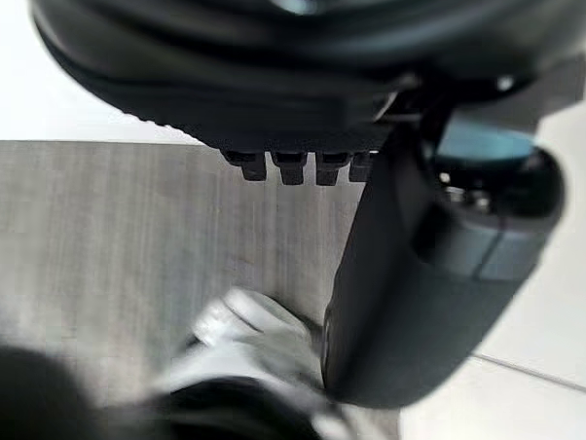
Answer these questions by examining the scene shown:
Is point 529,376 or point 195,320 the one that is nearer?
point 529,376

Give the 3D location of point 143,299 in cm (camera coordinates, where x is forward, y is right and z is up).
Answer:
(60.4, -30.4, -16.3)

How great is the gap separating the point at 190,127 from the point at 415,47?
44 mm

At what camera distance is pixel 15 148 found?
0.655m

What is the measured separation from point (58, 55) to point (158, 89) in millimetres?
18

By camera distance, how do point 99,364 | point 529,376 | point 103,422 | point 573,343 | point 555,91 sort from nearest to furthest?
point 555,91 < point 103,422 < point 573,343 < point 529,376 < point 99,364

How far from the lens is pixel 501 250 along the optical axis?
3.9cm

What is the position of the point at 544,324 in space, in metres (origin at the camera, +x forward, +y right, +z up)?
(0.261, 0.240, -0.100)

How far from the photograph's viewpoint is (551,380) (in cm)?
25.0

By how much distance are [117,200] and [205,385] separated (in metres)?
0.610

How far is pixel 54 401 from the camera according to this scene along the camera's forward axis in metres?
0.057

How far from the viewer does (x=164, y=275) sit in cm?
61.5

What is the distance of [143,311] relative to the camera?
599mm

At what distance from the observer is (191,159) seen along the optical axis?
670 mm

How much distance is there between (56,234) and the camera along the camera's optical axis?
0.622 metres

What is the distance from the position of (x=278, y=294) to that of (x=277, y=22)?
0.608 meters

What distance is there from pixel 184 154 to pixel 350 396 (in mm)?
674

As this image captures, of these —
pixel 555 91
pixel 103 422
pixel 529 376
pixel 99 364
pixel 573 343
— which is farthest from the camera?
pixel 99 364

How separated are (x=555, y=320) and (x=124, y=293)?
2.247 ft

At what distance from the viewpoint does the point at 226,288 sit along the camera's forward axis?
0.616m

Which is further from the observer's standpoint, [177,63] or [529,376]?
[529,376]

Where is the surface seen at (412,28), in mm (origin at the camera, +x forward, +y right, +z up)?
(38, 15, 25)

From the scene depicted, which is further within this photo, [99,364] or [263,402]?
[99,364]
